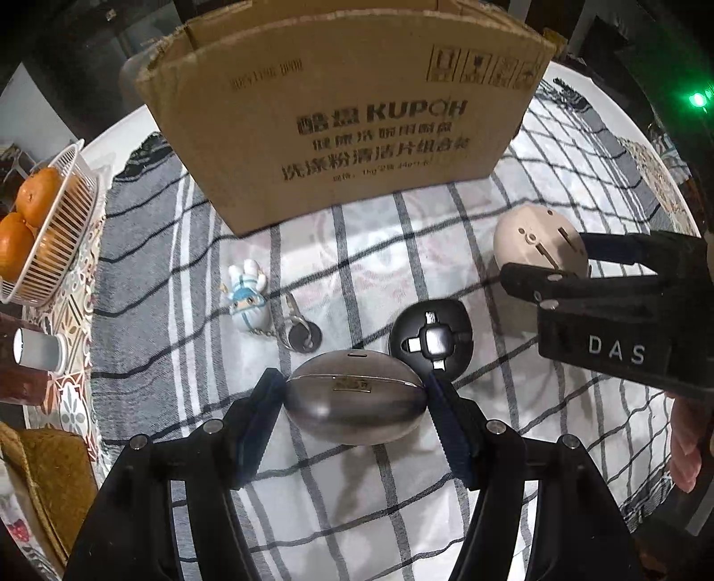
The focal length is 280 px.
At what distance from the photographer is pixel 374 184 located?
19.0 centimetres

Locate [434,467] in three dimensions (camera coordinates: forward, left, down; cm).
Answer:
(15.6, -5.4, 11.0)

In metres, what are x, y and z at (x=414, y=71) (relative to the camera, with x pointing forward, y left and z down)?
(0.099, -0.031, -0.116)

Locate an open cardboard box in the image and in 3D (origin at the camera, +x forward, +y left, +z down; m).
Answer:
(348,134), at (0.135, 0.003, -0.096)

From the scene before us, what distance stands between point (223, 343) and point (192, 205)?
140 millimetres

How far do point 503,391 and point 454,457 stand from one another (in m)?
0.115

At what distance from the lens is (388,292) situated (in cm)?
19.0

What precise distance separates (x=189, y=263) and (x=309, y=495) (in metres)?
0.201

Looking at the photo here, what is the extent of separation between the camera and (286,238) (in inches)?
7.92

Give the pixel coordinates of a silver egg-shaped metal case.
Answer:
(355, 398)

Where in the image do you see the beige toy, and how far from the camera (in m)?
[538,242], 0.131 m

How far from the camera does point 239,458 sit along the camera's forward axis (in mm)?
69

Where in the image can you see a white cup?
(38, 351)

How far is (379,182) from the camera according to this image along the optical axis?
0.189 m

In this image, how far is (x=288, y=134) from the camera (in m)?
0.123

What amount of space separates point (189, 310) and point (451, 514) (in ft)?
0.817

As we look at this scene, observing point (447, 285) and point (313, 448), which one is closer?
point (313, 448)

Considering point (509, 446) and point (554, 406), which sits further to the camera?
point (554, 406)

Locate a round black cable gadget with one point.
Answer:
(431,342)

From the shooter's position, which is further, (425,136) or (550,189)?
(550,189)

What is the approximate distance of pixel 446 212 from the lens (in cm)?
20.7

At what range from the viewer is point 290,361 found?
17.8 cm
